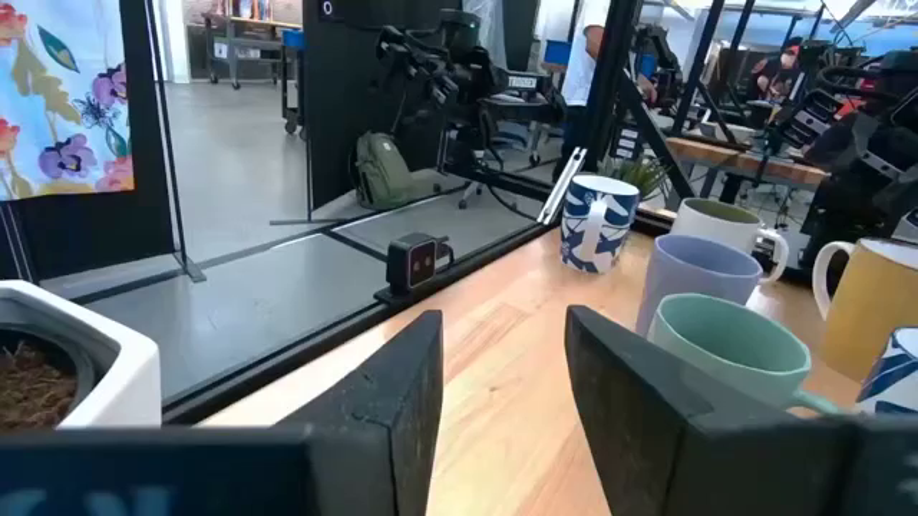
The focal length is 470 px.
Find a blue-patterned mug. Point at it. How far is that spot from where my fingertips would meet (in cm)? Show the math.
Where the fingertips would meet: pixel (501, 334), depth ≈ 10.9 cm
Blue-patterned mug: pixel (600, 201), depth ≈ 58.6 cm
Forward = object depth - fingertip depth = 58.6 - 10.9 = 47.7 cm
Right of the fingertips ≈ 17.0 cm
Down from the fingertips ≈ -8.6 cm
Total distance = sqrt(forward^2 + right^2 + down^2) = sqrt(47.7^2 + 17.0^2 + (-8.6)^2) = 51.4 cm
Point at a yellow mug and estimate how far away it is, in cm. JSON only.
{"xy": [871, 307], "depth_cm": 43.4}
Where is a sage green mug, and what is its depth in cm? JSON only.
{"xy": [709, 330], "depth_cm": 32.9}
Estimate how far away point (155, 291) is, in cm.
200.3
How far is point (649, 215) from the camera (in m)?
0.802
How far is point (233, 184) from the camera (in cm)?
319.0
